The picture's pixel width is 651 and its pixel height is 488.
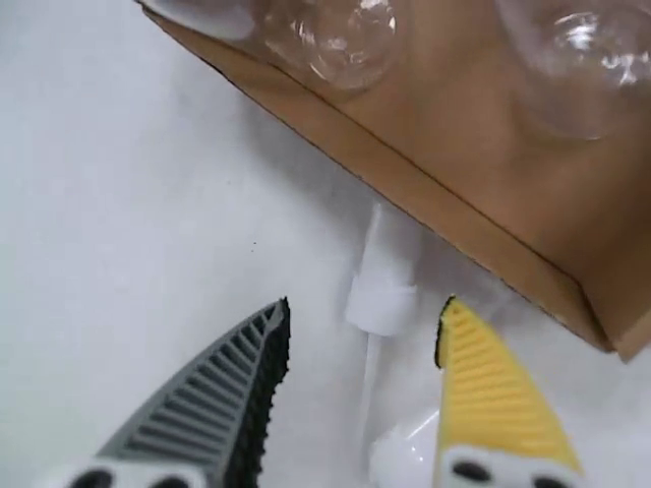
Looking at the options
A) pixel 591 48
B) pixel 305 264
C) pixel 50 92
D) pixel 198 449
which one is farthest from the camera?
pixel 50 92

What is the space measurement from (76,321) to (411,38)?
0.204 metres

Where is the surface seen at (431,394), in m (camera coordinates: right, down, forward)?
(0.037, 0.053, 0.163)

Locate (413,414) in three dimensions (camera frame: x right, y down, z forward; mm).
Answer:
(31, 61, 166)

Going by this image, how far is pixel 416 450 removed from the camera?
16.7 cm

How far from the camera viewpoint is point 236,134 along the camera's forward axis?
183mm

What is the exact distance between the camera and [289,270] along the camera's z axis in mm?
181

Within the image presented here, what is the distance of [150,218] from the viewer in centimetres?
20.6

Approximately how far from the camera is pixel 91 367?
23.2 cm

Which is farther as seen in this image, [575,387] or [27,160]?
[27,160]

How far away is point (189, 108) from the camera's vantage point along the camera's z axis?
0.191 m

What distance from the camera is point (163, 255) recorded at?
0.205m

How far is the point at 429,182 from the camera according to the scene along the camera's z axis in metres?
0.145

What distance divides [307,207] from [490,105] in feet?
0.237

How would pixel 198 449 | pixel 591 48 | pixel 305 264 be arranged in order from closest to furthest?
pixel 198 449 → pixel 591 48 → pixel 305 264

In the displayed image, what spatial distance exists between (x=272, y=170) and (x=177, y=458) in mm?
120

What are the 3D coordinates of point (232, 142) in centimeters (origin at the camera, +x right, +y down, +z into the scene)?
(-3.8, -4.1, 18.5)

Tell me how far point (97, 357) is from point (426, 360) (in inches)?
6.47

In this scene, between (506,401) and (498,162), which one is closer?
(506,401)

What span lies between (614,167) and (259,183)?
12.0 centimetres

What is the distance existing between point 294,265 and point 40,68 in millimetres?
163

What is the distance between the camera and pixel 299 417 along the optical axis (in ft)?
0.610

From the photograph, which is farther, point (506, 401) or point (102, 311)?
point (102, 311)
